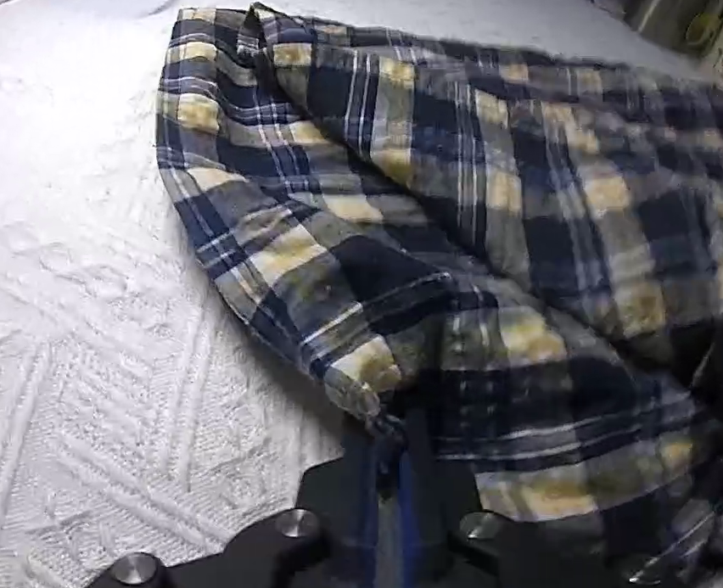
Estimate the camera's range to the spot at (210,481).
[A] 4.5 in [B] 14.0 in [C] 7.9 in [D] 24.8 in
A

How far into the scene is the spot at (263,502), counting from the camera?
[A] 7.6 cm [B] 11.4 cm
B

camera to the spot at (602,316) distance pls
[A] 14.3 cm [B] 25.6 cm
A

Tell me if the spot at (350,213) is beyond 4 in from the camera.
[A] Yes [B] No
A

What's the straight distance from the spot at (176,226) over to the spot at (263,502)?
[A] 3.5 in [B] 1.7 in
A

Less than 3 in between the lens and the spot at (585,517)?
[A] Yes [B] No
B

